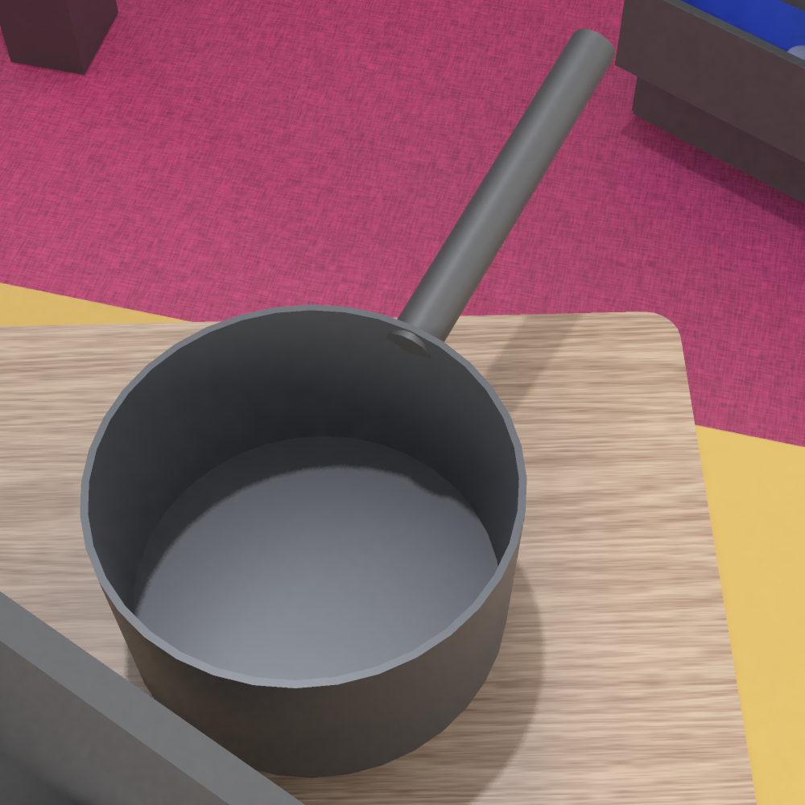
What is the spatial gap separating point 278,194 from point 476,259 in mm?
1313

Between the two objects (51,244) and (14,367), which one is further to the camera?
(51,244)

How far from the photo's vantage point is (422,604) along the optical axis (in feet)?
2.071

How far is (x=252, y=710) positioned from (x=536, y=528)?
6.92 inches

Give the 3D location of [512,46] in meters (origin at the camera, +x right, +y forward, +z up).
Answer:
(0.153, 2.052, 0.497)

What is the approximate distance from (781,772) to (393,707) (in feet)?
0.548

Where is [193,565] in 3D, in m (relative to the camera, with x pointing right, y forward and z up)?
(-0.091, 0.643, -0.071)

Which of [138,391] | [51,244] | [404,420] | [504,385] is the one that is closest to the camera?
[138,391]

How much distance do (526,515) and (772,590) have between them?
112 mm

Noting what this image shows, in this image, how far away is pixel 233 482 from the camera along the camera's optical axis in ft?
2.187

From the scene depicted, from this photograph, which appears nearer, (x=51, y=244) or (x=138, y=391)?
(x=138, y=391)

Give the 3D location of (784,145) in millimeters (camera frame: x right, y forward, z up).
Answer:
(449, 1728, 302)

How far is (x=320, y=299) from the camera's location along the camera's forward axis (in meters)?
1.800

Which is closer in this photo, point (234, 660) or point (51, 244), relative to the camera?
point (234, 660)

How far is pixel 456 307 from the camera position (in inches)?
24.03

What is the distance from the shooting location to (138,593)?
2.084 feet

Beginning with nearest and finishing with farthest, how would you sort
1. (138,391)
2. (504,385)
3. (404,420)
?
(138,391), (404,420), (504,385)

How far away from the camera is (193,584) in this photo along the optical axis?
2.091 ft

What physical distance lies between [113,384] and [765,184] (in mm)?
1371

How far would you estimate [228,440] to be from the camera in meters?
0.663

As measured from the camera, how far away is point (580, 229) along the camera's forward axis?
73.25 inches

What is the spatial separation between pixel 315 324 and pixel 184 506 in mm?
110

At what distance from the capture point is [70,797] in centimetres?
57.5
